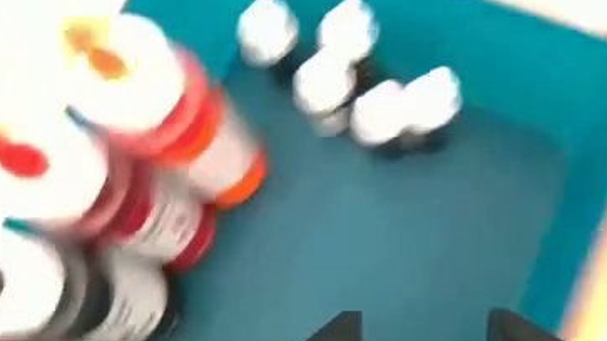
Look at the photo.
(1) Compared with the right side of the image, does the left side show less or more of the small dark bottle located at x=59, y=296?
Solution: more
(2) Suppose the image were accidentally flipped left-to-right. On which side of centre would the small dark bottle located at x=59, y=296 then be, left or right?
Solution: right
